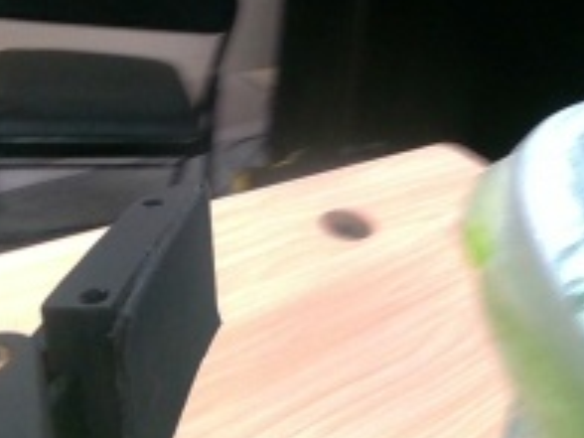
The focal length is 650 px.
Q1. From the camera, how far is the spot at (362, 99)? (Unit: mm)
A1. Somewhere near 1815 mm.

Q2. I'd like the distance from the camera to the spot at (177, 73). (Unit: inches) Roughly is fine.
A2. That's 57 in.

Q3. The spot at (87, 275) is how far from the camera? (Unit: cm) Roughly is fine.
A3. The camera is 8 cm from the spot at (87, 275).

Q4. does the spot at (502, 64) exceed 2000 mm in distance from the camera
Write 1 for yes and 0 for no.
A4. 0

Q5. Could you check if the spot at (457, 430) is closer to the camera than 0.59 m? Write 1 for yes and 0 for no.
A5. 1

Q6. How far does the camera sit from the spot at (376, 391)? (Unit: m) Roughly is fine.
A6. The depth is 0.44 m.

